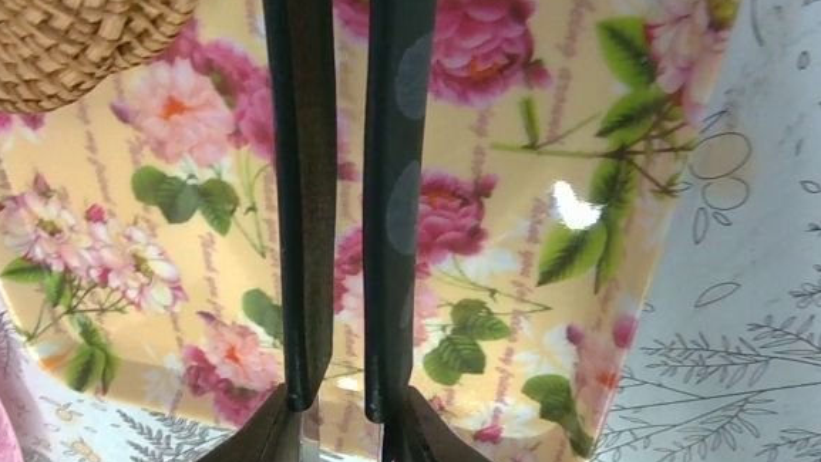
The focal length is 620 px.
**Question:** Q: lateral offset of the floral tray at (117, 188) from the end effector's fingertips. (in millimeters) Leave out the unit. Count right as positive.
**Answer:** -74

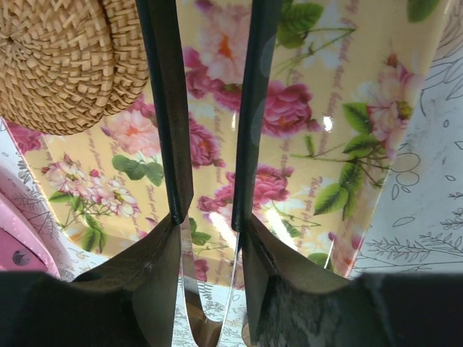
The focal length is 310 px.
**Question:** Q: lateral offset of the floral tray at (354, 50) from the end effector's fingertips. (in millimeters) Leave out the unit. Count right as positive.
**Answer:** +55

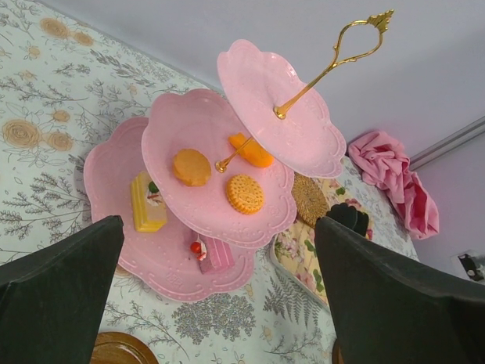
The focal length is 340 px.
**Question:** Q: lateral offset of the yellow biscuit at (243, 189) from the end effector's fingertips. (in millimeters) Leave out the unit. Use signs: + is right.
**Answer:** +24

